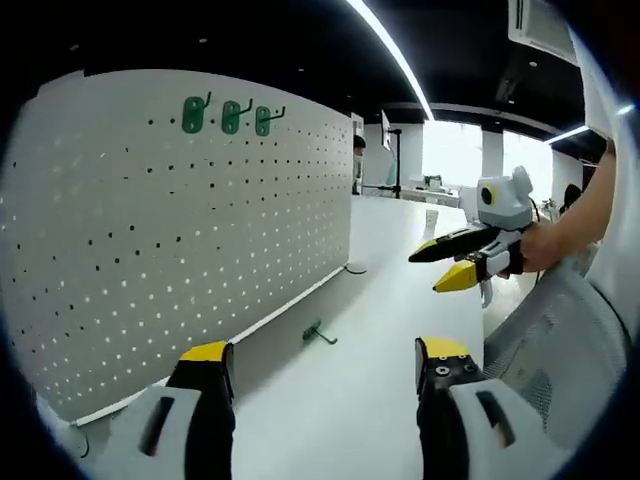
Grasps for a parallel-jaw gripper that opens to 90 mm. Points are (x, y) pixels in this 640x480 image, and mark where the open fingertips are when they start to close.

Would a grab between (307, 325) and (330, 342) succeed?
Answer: Yes

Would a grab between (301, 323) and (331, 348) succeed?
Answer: Yes

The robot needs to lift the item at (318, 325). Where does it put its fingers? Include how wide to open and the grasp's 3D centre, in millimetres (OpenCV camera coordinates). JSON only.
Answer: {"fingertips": [[297, 329], [335, 338]], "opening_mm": 63, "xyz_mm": [-11, 140, 311]}

